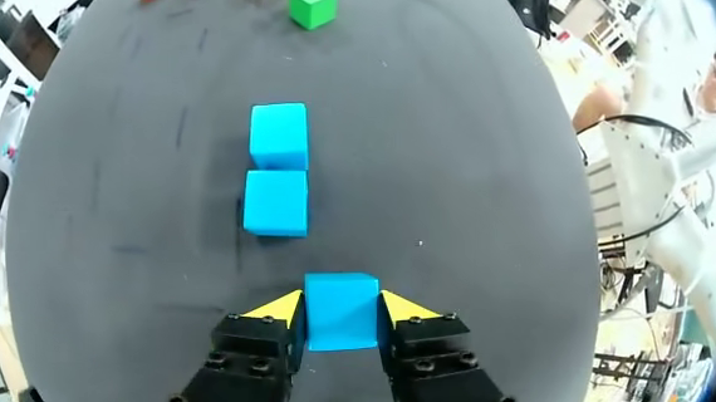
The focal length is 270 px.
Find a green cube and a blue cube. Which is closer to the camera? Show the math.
Green cube: at (313, 0), depth: about 16.4 cm
Blue cube: at (280, 145), depth: about 13.2 cm
Depths: 13.2 < 16.4
Closer to the camera: blue cube
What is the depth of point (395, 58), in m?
0.194
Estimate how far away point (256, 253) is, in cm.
14.6
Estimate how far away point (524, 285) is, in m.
0.156
